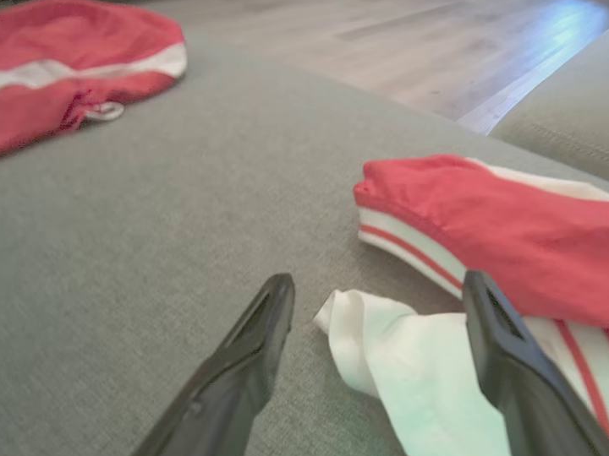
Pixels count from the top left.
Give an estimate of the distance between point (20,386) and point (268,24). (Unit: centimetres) 186.1 cm
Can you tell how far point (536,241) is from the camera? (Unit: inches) 5.9 in
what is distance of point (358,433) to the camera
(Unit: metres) 0.145 m
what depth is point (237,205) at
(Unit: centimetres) 24.5 cm
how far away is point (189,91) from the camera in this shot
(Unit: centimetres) 37.0 cm
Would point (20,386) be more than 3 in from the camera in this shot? Yep
